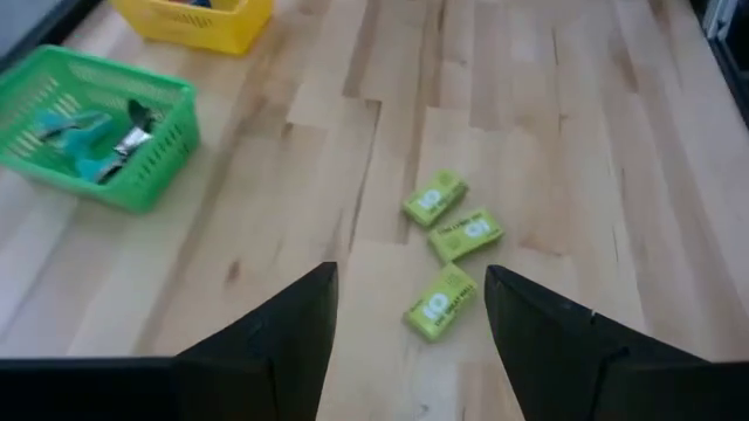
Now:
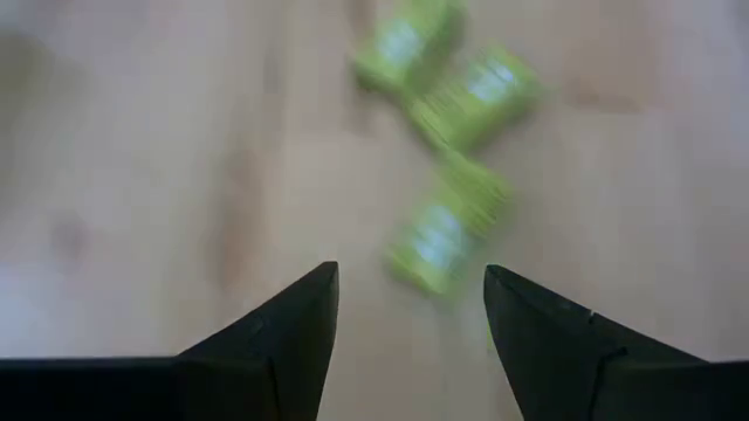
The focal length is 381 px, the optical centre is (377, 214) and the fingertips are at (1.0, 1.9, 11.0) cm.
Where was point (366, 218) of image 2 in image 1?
[397, 291]
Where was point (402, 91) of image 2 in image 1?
[426, 225]
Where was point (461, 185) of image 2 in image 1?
[452, 280]
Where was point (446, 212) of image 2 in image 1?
[441, 293]
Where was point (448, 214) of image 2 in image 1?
[443, 295]
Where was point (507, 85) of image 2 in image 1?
[485, 230]
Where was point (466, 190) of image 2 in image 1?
[454, 283]
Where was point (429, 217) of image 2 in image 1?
[432, 295]
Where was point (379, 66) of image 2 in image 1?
[416, 209]
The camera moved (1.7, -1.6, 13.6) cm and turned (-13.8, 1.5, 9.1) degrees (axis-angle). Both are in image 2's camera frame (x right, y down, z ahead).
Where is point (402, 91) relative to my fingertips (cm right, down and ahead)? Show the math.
Match in image 1: (426, 225)
Lens distortion: small
Corrected for the turn = (426, 225) rotated by (13.8, -1.5, -9.1) degrees = (411, 125)
Shift in y = 125 - 91 = 34 px
Pixels from centre = 125 - 214 = -89 px
Depth = (focal length · move down - pixels from centre · move ahead) / shift = (381 · (-1.6) - (-89) · 13.6) / 34 = (-609.6 - (-1210.4)) / 34 = 600.8 / 34 = 17.7 cm
Right of the camera = (x - centre x) · depth / focal length = (402 - 377) · 17.7 / 381 = 1.2 cm
Down from the camera = (y - centre y) · depth / focal length = (91 - 214) · 17.7 / 381 = -5.7 cm
Offset = (right, down, depth) - fingertips = (1.2, -5.7, 17.7) - (1.0, 1.9, 11.0) = (0.2, -7.6, 6.7) cm
Would closing now pinch that exact spot? no
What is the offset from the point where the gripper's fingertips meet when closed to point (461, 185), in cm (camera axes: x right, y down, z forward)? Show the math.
Match in image 1: (452, 280)
Lens distortion: small, but the point shifts too little to triangulate reliably
Depth ≈ 16.2 cm
Right of the camera = (x - centre x) · depth / focal length = (461 - 377) · 16.2 / 381 = 3.6 cm
Down from the camera = (y - centre y) · depth / focal length = (185 - 214) · 16.2 / 381 = -1.2 cm
Offset = (right, down, depth) - fingertips = (3.6, -1.2, 16.2) - (1.0, 1.9, 11.0) = (2.6, -3.1, 5.2) cm
Would closing now pinch that exact spot? no
